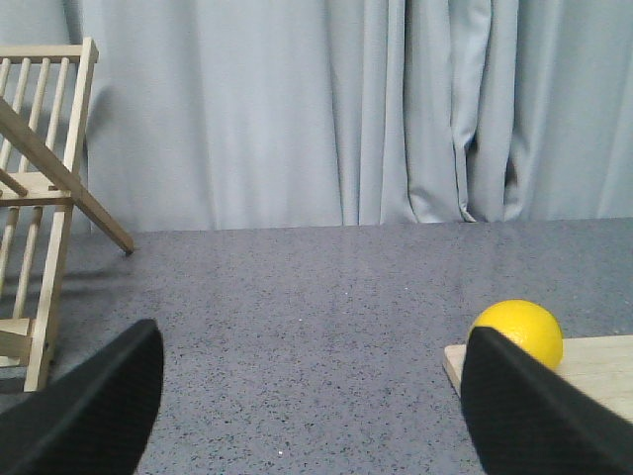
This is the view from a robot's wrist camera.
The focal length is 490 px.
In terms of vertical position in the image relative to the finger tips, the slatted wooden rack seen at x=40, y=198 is further up.
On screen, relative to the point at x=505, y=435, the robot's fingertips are higher.
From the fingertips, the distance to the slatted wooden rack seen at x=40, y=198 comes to 43.7 cm.
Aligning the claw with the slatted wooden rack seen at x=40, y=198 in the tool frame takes 25.6 cm left and 7.4 cm down.
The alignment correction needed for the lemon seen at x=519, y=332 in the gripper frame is 15.6 cm right and 13.9 cm down.
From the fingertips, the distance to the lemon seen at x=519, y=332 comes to 30.1 cm.
